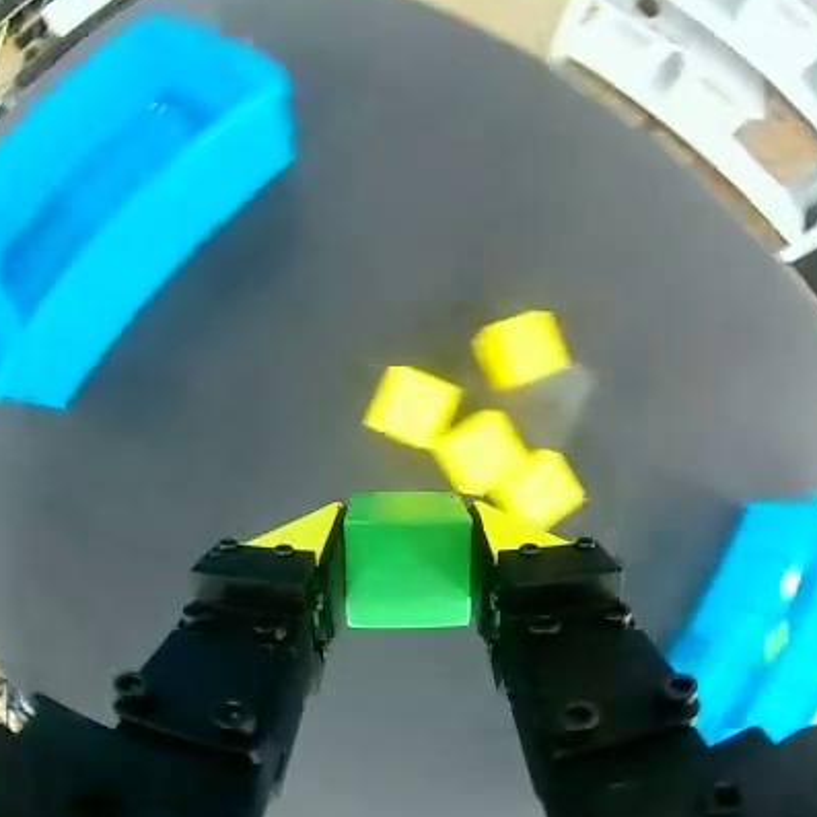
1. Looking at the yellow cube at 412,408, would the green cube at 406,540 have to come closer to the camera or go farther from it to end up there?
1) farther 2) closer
1) farther
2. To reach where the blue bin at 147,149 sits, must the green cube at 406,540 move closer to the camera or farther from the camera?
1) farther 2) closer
1) farther
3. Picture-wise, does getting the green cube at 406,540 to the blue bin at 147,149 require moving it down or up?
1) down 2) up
2) up
